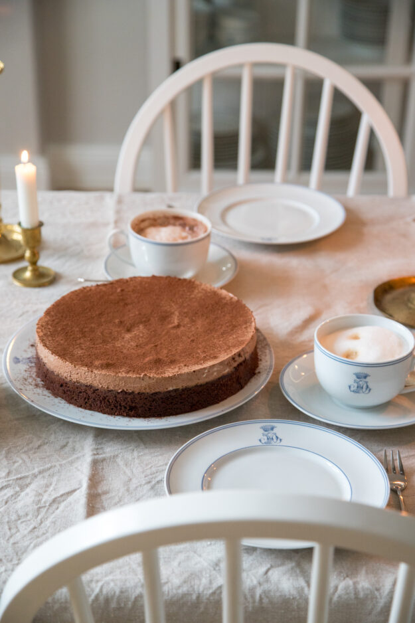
the lit white candle real-world length:
99mm
the lit white candle grip opening:
25mm
the brass candlestick holder at column 32, row 259 breadth:
47mm
the white dinner plate at column 70, row 412 longest dimension:
259mm
the white dinner plate at column 70, row 412 vs the brass candlestick holder at column 32, row 259 nearer:
the white dinner plate
the chocolate mousse cake estimated length:
233mm
